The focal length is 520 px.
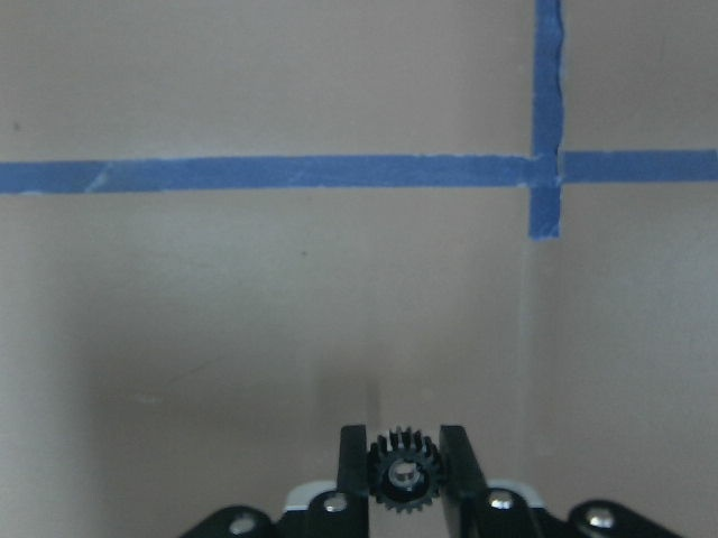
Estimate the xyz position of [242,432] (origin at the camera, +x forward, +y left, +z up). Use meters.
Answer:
(0.189, 0.044, -0.060)

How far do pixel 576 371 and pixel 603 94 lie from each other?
0.317ft

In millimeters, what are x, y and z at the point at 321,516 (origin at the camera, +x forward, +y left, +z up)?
(109, 9, -52)

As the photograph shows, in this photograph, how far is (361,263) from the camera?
18.1 centimetres

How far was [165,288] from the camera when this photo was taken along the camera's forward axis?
0.597 ft

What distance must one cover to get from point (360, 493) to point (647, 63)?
162 millimetres

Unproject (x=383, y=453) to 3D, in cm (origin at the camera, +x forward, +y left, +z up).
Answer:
(15.1, -0.6, -5.4)

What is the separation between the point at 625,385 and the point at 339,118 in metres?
0.139

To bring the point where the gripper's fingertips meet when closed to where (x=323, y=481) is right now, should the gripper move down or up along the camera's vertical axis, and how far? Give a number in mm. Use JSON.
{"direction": "down", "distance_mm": 21}

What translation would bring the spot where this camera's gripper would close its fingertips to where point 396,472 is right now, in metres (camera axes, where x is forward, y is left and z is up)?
(-0.010, 0.002, -0.001)

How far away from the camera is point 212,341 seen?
0.606ft

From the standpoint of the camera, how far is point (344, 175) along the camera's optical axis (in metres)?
0.176

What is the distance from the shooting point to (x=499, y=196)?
0.583 ft

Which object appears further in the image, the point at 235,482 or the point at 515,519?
the point at 235,482

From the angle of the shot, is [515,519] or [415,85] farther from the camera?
[415,85]

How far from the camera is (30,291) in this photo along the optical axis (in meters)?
0.182

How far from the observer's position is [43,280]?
181 millimetres

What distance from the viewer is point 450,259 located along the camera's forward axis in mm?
181

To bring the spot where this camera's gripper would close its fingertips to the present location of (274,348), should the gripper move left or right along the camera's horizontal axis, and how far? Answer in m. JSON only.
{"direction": "left", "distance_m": 0.044}

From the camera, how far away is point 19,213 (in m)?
0.178

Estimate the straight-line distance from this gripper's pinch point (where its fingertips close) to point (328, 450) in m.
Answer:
0.040

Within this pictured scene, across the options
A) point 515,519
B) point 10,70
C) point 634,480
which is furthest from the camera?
point 634,480

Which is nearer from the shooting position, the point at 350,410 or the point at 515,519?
the point at 515,519

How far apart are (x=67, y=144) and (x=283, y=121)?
7.3 cm

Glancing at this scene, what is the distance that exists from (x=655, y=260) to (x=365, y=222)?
4.05 inches

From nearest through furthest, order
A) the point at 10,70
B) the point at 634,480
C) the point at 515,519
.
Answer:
the point at 515,519
the point at 10,70
the point at 634,480

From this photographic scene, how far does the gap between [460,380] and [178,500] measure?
0.114 metres
